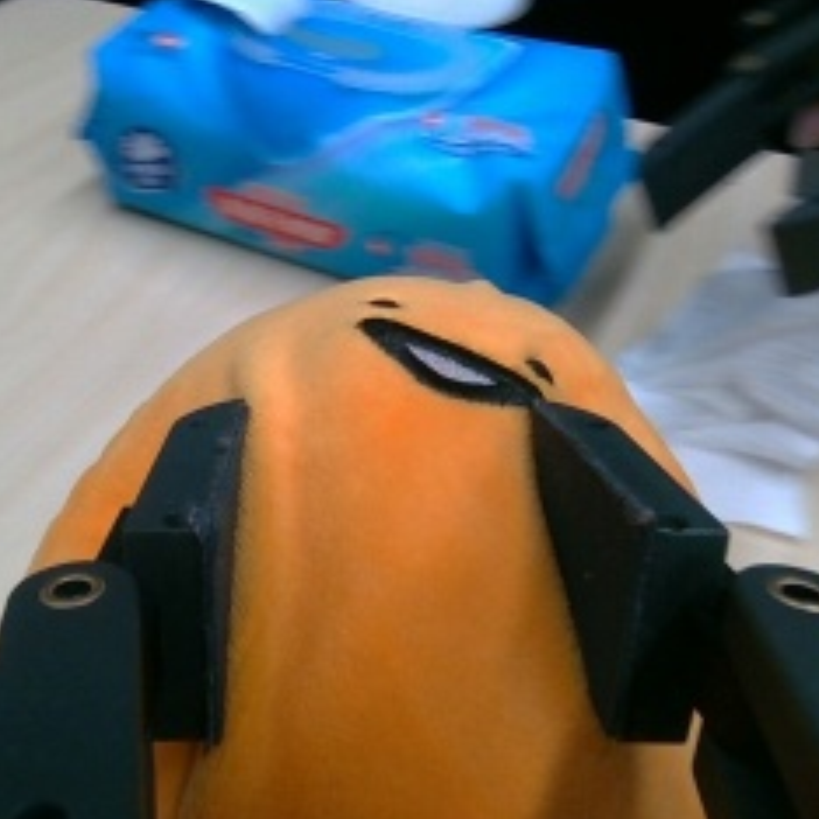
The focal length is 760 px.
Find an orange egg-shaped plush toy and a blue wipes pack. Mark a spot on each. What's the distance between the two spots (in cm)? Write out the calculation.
Orange egg-shaped plush toy: pixel (411, 722), depth: about 7.6 cm
Blue wipes pack: pixel (376, 141), depth: about 26.6 cm
Offset across the image: about 12.6 cm
Depth offset = 26.6 - 7.6 = 19.0 cm
Distance = sqrt(offset across the image^2 + depth offset^2) = sqrt(12.6^2 + 19.0^2) = 22.8 cm
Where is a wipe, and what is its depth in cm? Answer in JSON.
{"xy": [768, 376], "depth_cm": 26.8}
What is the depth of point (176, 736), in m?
0.075
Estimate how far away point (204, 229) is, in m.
0.320
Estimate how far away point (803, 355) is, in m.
0.275
